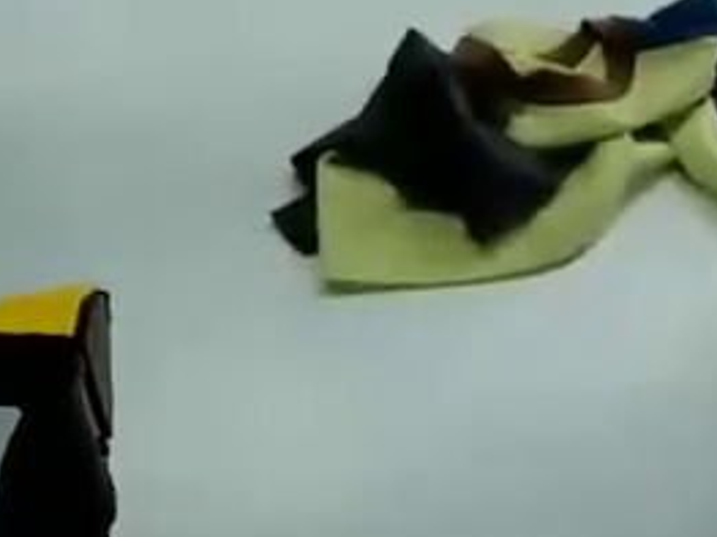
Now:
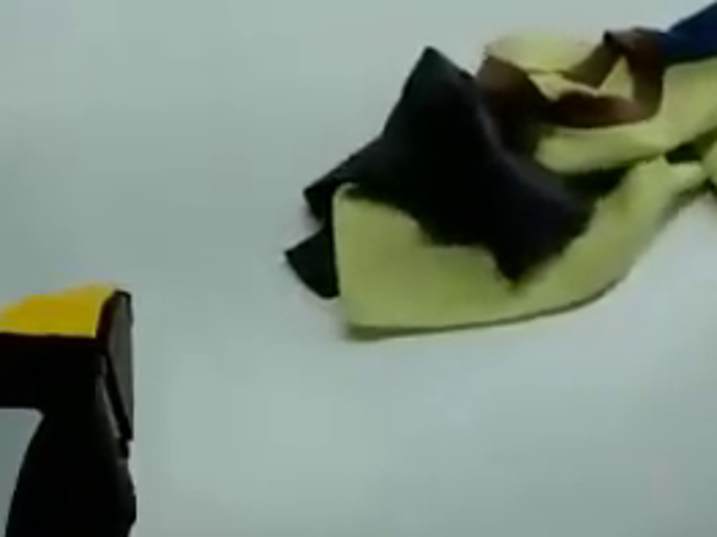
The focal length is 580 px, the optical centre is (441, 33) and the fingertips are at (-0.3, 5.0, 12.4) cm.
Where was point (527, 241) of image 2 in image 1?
[496, 208]
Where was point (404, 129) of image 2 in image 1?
[386, 104]
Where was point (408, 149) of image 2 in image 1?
[389, 122]
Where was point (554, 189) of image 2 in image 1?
[526, 163]
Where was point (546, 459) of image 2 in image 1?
[511, 414]
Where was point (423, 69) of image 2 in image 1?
[406, 49]
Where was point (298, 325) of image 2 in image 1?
[279, 282]
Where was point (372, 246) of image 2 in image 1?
[352, 210]
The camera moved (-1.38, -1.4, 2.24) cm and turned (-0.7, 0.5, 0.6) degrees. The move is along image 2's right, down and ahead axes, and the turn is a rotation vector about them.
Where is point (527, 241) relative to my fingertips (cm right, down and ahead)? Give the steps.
Match in image 1: (496, 208)
Lens distortion: too large to triangulate
Depth by eye ≈ 24.1 cm
Right of the camera ≈ 3.8 cm
Down from the camera ≈ 9.1 cm
Offset = (right, down, depth) - fingertips = (3.8, 9.1, 24.1) - (-0.3, 5.0, 12.4) = (4.1, 4.1, 11.7) cm
Would closing now pinch that exact spot? no
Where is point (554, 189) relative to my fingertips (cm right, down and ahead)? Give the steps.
Match in image 1: (526, 163)
Lens distortion: too large to triangulate
Depth by eye ≈ 25.7 cm
Right of the camera ≈ 5.2 cm
Down from the camera ≈ 7.2 cm
Offset = (right, down, depth) - fingertips = (5.2, 7.2, 25.7) - (-0.3, 5.0, 12.4) = (5.5, 2.2, 13.3) cm
Would closing now pinch that exact spot? no
